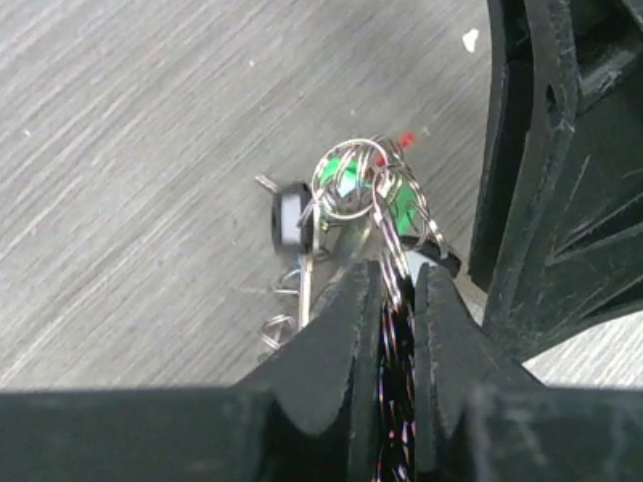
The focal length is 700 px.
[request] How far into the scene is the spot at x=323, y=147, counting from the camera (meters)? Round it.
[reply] Around 0.29 meters
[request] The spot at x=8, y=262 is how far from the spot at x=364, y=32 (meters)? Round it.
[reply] Around 0.17 meters
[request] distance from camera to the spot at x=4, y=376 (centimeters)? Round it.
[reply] Around 28 centimeters
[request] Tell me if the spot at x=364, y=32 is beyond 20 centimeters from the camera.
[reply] Yes
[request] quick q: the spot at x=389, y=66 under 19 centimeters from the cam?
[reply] No
